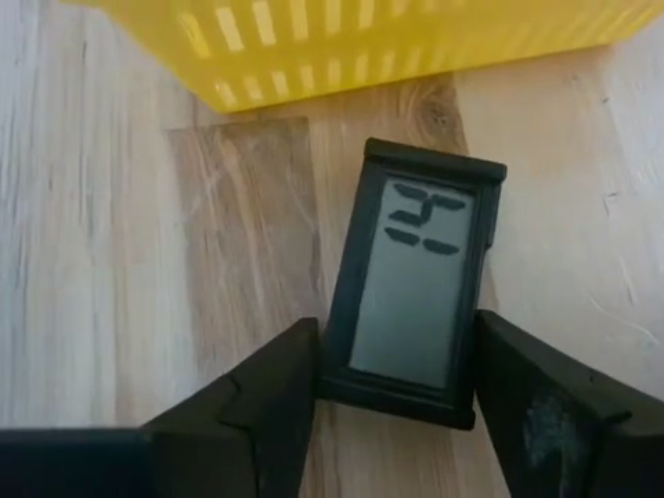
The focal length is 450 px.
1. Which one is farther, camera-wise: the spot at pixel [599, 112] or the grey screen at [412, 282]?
The spot at pixel [599, 112] is more distant.
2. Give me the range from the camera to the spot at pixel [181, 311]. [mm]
The camera is 117 millimetres from the spot at pixel [181, 311].
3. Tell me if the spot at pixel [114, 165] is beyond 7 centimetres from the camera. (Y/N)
Y
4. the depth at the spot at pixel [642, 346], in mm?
109 millimetres or so.
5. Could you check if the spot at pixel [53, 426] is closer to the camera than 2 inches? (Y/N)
N
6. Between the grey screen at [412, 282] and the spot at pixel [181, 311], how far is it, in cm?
About 6.0 centimetres apart.
